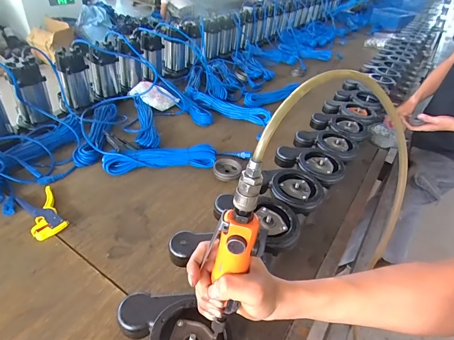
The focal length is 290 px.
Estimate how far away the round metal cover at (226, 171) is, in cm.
94.4
